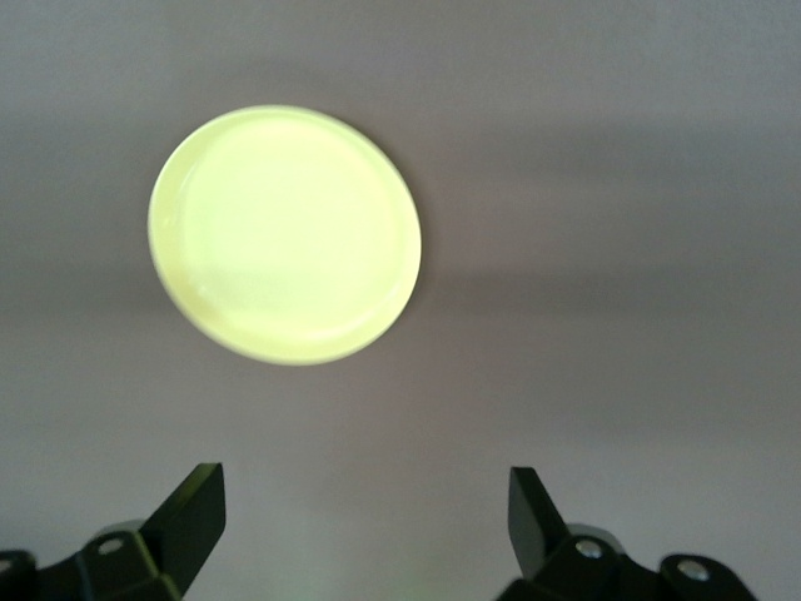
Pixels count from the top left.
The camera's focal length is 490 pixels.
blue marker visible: False
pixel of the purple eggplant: Not in view
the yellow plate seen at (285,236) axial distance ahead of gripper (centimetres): 19.2
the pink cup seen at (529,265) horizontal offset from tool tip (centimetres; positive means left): No pink cup visible
